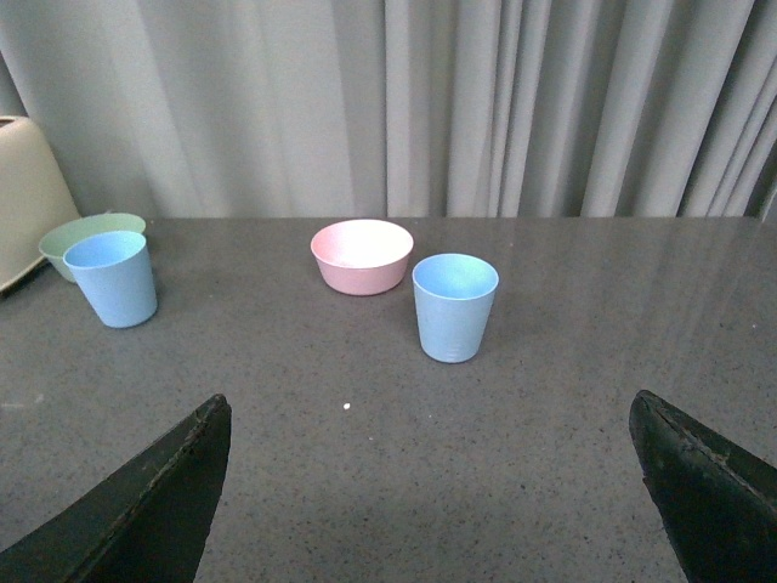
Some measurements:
[request] how much distance between gripper fingers and the cup seen at (454, 284)
[cm] Digits only.
[reply] 38.6
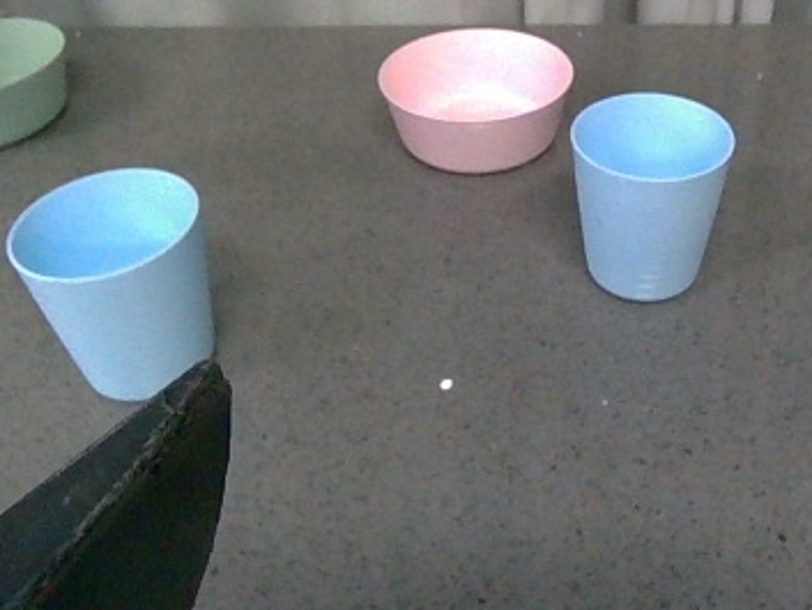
[request] how much distance between gripper fingers and the cup seen at (106, 291)
[cm] Digits only.
[reply] 31.4
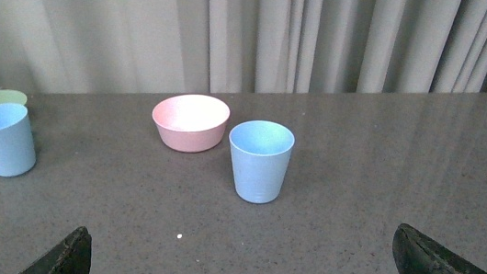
[request] how much distance between gripper fingers and the cup seen at (262, 144)
[cm] Digits only.
[reply] 38.6
